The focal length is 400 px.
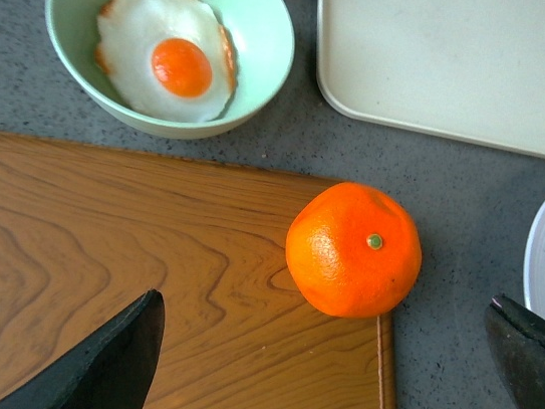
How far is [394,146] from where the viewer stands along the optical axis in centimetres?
31.2

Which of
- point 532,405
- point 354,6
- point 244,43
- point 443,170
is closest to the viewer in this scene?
point 532,405

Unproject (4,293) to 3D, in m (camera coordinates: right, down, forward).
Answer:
(-0.133, 0.044, 0.200)

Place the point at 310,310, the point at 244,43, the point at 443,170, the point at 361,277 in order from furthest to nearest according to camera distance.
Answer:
the point at 443,170 > the point at 244,43 > the point at 310,310 > the point at 361,277

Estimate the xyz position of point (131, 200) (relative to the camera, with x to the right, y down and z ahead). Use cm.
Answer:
(-8.0, -0.2, 23.1)

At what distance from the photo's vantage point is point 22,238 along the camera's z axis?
0.210 meters

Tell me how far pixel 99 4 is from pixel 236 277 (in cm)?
17.9

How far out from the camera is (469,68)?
362 mm

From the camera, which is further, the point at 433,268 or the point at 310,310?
the point at 433,268

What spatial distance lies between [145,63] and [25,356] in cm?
17.2

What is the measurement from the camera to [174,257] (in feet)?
0.749

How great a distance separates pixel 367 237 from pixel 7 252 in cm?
18.3

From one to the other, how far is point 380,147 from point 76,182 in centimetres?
21.1

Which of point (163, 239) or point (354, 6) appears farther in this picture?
point (354, 6)

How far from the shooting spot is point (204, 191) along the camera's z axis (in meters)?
0.245

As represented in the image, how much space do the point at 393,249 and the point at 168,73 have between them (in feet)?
0.545

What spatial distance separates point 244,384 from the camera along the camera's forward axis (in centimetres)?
21.8

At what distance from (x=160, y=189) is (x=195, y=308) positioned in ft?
0.236

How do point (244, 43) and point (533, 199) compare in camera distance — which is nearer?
point (244, 43)

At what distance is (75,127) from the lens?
246mm

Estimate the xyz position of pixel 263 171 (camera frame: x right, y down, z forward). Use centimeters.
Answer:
(-0.6, -2.1, 26.2)

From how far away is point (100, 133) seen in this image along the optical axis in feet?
0.819

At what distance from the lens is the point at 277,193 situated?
0.258m
